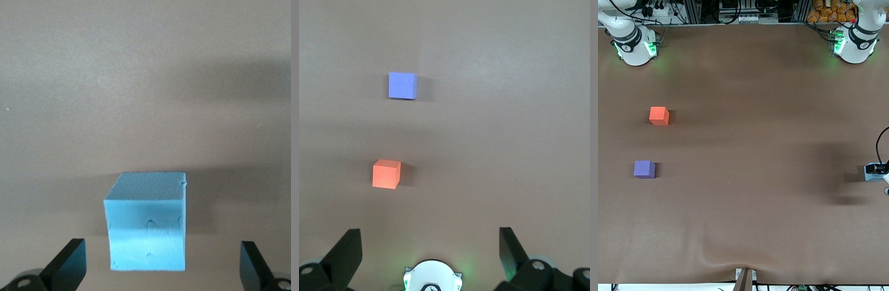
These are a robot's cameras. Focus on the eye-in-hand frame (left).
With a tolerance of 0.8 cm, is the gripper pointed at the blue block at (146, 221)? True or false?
false

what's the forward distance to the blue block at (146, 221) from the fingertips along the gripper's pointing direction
Estimated 2.7 cm.

